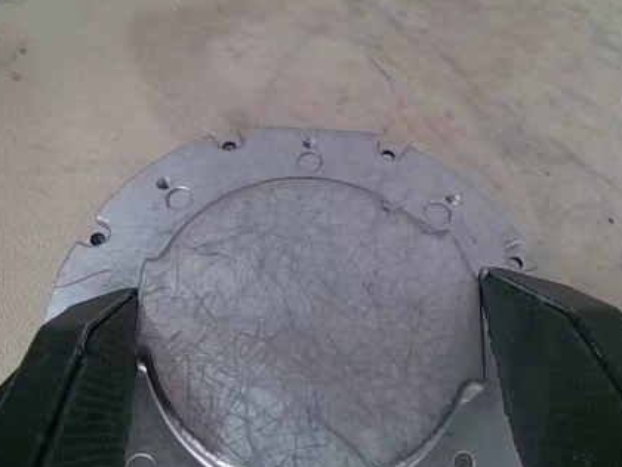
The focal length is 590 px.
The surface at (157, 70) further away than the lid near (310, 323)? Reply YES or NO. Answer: YES.
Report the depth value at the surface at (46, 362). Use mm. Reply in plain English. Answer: Relative to the camera, the surface at (46, 362) sits at a depth of 69 millimetres.
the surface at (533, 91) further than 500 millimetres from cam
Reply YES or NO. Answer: NO.
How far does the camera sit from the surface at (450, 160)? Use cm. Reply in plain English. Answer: Along the camera's viewing axis, the surface at (450, 160) is 18.3 centimetres out.
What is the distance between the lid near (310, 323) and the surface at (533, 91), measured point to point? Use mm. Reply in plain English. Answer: The real-world distance between the lid near (310, 323) and the surface at (533, 91) is approximately 137 millimetres.
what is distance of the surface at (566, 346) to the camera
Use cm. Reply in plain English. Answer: The depth of the surface at (566, 346) is 7.7 centimetres.
